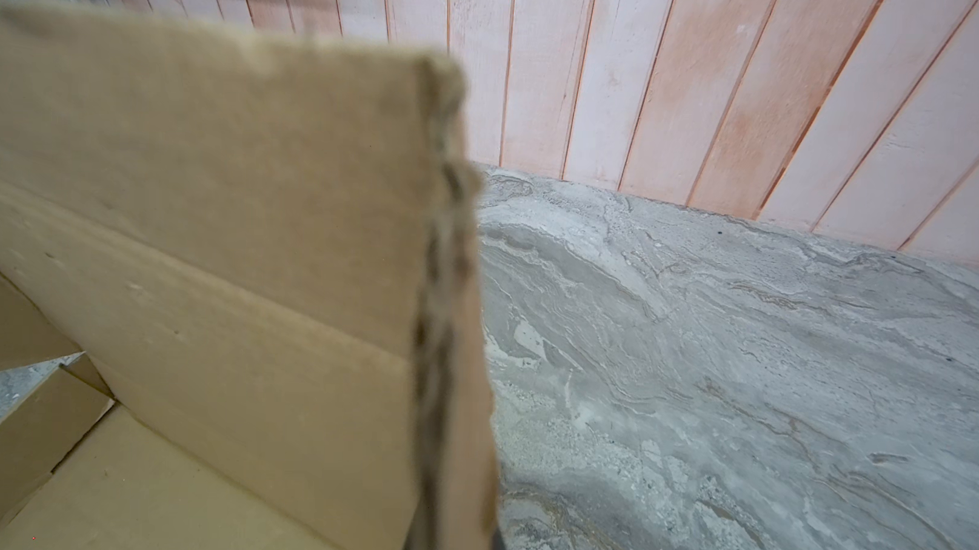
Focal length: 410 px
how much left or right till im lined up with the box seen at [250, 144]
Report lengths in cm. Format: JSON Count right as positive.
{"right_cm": -2.4}
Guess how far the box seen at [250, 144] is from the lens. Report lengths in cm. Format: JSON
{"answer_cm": 5.0}
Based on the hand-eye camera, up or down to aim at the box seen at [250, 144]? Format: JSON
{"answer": "up"}
